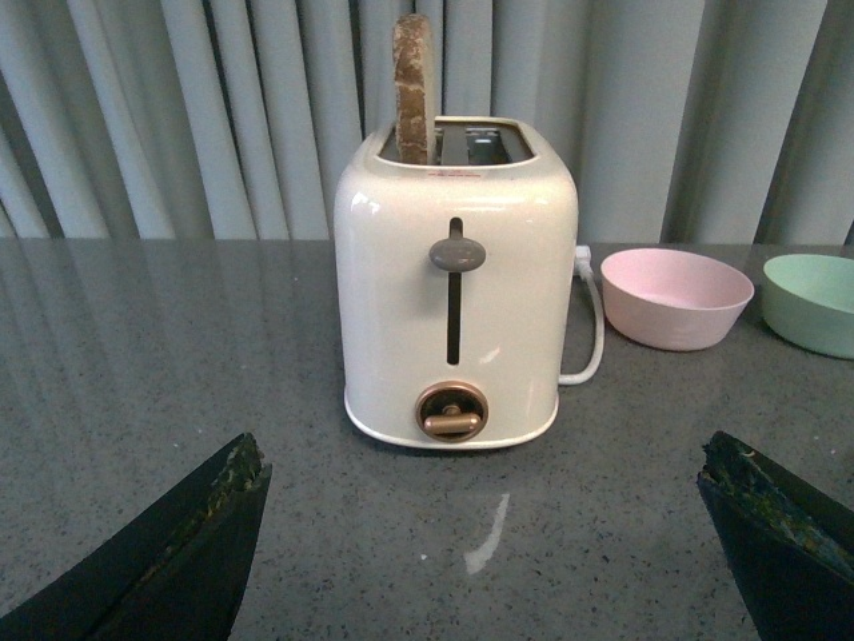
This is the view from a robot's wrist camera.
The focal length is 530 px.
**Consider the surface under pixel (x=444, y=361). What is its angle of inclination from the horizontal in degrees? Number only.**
89

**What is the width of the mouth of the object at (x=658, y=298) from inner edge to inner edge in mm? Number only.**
111

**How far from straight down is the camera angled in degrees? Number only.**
62

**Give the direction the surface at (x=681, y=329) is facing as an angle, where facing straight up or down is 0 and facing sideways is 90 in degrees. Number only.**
75

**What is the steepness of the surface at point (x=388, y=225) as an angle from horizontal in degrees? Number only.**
77

